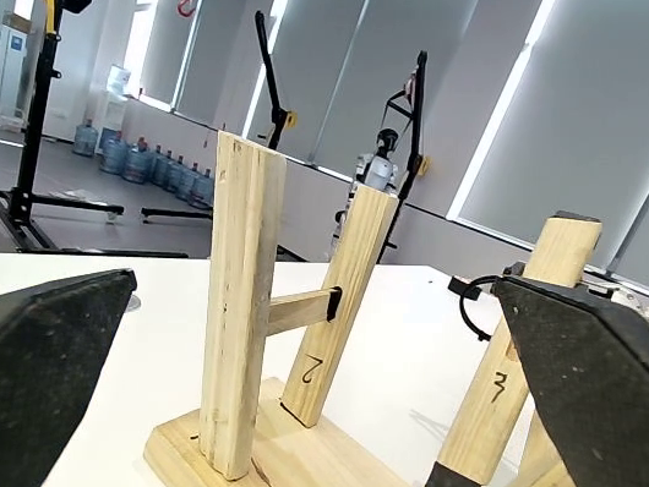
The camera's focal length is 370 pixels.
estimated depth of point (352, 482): 27.6 cm.
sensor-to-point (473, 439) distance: 25.6 cm.
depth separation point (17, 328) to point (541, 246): 21.3 cm.
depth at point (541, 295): 8.0 cm.
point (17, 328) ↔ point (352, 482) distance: 28.1 cm.
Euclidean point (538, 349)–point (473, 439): 21.8 cm.
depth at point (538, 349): 8.0 cm.
